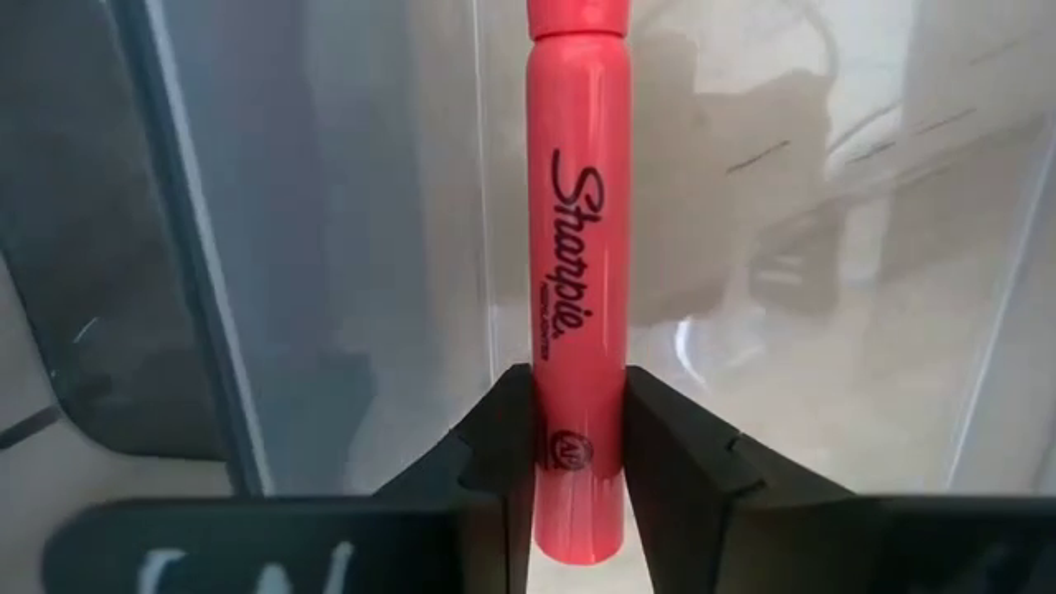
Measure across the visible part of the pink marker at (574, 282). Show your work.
True size ≈ 1.7 cm
Opposite edges: (532, 282), (629, 282)
Size in the image = 629 - 532 = 97 px
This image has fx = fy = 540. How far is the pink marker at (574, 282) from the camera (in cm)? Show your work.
Depth = focal length · true size / size in the image = 540 · 1.7 / 97 = 9.5 cm
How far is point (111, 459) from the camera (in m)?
0.172
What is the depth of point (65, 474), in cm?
16.6
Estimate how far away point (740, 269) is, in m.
0.126
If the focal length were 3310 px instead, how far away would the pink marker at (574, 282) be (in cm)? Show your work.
Depth = focal length · true size / size in the image = 3310 · 1.7 / 97 = 58.0 cm
